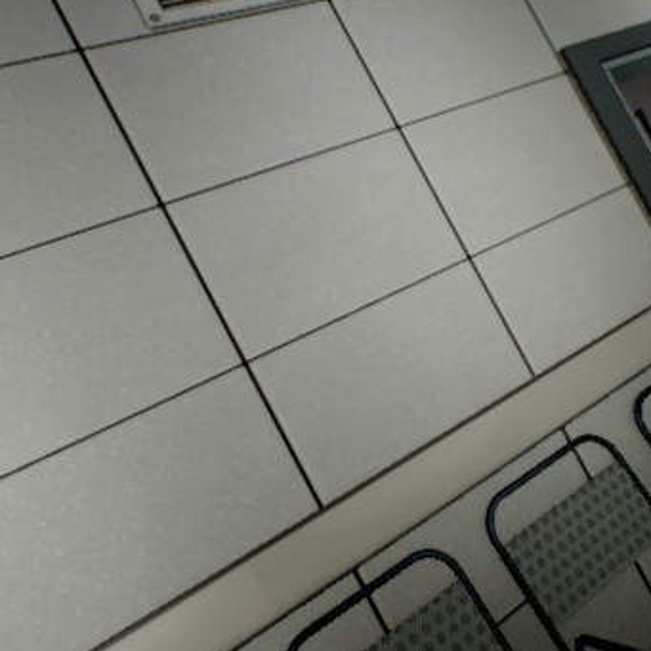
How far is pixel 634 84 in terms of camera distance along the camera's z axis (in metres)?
4.66

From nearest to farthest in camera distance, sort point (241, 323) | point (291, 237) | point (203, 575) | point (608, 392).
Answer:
point (203, 575) < point (241, 323) < point (291, 237) < point (608, 392)

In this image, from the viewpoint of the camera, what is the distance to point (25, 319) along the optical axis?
60.4 inches

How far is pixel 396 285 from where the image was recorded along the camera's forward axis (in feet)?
6.11

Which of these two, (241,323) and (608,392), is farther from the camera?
(608,392)

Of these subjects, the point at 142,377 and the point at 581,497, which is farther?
the point at 581,497

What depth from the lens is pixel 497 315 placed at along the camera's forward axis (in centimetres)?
194

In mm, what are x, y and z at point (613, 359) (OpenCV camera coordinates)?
(964, 119, 1969)

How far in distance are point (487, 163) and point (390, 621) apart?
4.89 feet

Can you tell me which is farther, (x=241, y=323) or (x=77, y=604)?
(x=241, y=323)

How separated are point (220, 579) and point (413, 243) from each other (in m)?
1.12

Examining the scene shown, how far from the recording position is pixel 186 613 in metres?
1.40

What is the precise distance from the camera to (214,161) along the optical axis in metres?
1.80

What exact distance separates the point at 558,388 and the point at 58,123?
162cm

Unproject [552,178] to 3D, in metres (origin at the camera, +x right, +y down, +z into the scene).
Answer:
(0.82, -0.52, 2.17)

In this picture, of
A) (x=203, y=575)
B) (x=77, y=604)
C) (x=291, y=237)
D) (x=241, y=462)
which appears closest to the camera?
(x=77, y=604)

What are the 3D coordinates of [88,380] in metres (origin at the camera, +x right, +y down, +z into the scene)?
(-0.57, 0.14, 1.54)

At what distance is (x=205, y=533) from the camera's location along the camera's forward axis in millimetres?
1511

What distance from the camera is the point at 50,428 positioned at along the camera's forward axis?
4.86 feet

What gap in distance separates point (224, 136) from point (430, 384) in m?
0.94

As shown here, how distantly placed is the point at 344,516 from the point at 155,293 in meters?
0.77

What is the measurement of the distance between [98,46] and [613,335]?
5.91ft

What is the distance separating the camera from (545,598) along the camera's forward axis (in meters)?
1.60
